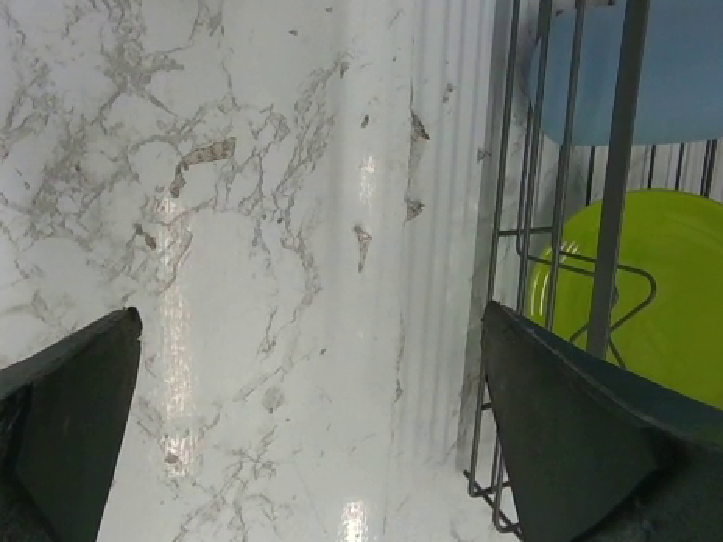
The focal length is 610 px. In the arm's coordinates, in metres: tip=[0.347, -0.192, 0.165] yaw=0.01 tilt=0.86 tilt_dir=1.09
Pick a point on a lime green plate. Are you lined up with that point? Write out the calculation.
Lime green plate: at (720, 330)
Where the gripper would land, going straight down: (154, 244)
Gap right in the image ≈ 0.252 m
Gap up in the image ≈ -0.049 m
Image right, in the arm's axes = (cos(yaw), sin(yaw)) = (cos(0.01), sin(0.01)) = (1.000, 0.010)
Image up, in the arm's axes = (-sin(yaw), cos(yaw)) = (-0.010, 1.000)
Move = gap right × image right + gap up × image up = 0.252 × (1.000, 0.010) + (-0.049) × (-0.010, 1.000) = (0.252, -0.046) m
New position = tip + move = (0.347, -0.192) + (0.252, -0.046) = (0.599, -0.238) m
Distance to move = √(0.252² + (-0.046)²) = 0.256 m
Lined up (within 0.02 m)? 0.256 ≥ 0.02, so no
